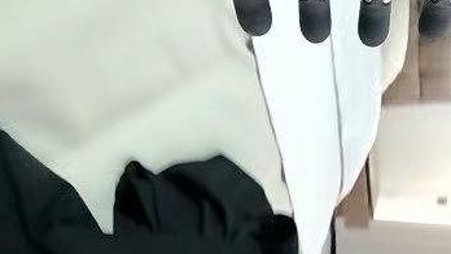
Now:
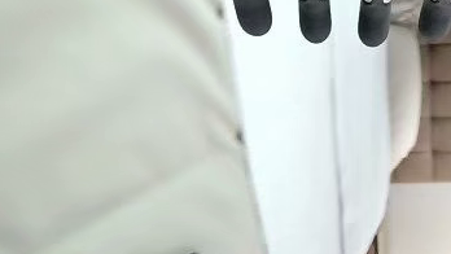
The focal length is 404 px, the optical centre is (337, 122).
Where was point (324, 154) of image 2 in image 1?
[327, 69]
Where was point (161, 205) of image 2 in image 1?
[186, 106]
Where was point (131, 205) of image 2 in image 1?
[160, 104]
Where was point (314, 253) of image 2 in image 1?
[320, 164]
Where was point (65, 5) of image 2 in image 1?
out of view
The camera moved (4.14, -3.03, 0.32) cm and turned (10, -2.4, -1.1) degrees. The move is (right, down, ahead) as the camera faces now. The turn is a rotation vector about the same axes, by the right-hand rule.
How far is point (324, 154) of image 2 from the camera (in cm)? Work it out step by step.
Same point in image 1: (327, 69)
Lens distortion: small
With the camera's turn undone = (327, 69) rotated by (-10, 2.4, 1.1) degrees = (344, 140)
Disparity in x = 344 - 324 = 20 px
Pixels from centre = 344 - 337 = 7 px
Depth = (focal length * move right - pixels from centre * move ahead) / disparity = (404 * 4.14 - 7 * 0.32) / 20 = (1672.56 - 2.24) / 20 = 1670.32 / 20 = 83.5 cm
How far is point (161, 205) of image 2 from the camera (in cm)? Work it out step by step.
Same point in image 1: (186, 106)
Lens distortion: small
With the camera's turn undone = (186, 106) rotated by (-10, 2.4, 1.1) degrees = (204, 174)
Disparity in x = 204 - 161 = 43 px
Pixels from centre = 204 - 337 = -133 px
Depth = (focal length * move right - pixels from centre * move ahead) / disparity = (404 * 4.14 - (-133) * 0.32) / 43 = (1672.56 - (-42.56)) / 43 = 1715.12 / 43 = 39.9 cm
